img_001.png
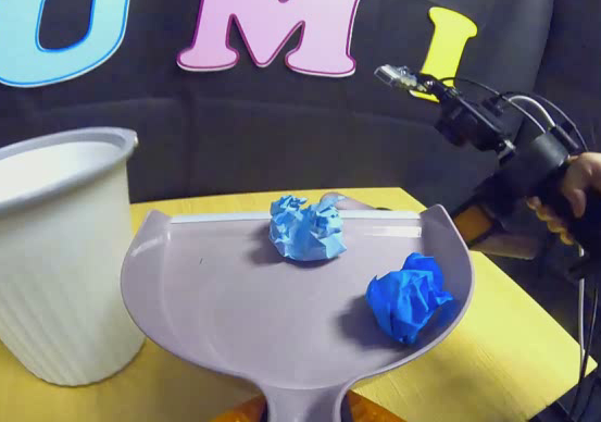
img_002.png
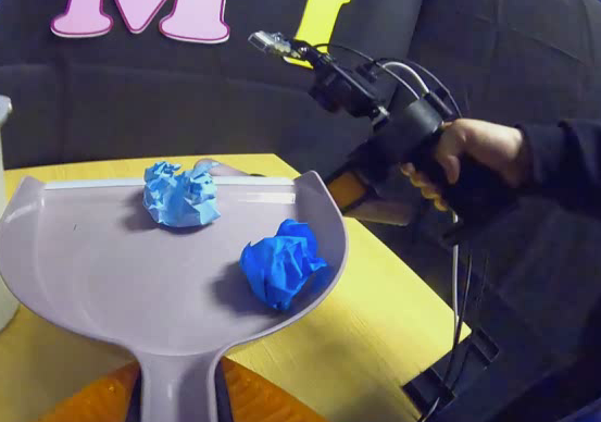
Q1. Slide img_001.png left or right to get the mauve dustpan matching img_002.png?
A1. Left

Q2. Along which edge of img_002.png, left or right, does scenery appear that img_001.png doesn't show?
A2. Right

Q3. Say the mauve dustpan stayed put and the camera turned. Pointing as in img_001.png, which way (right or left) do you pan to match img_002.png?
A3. Right

